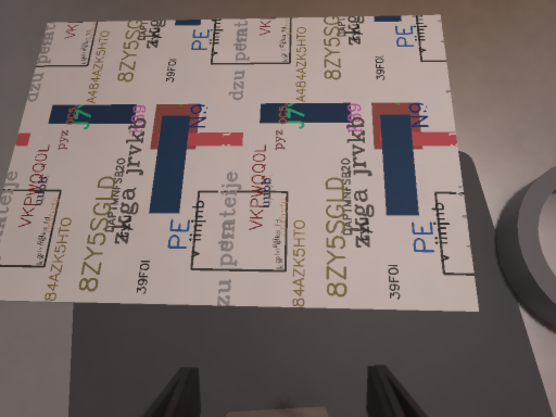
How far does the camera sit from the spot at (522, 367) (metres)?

Approximately 0.213 m

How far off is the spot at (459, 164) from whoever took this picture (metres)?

Approximately 0.252 m

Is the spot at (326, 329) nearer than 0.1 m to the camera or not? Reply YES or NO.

NO

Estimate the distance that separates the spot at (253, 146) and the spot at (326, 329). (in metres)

Approximately 0.124 m

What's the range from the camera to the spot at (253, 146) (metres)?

Approximately 0.264 m

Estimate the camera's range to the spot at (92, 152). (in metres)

Approximately 0.269 m

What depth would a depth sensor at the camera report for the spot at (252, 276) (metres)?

Approximately 0.237 m

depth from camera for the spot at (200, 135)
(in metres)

Approximately 0.269 m

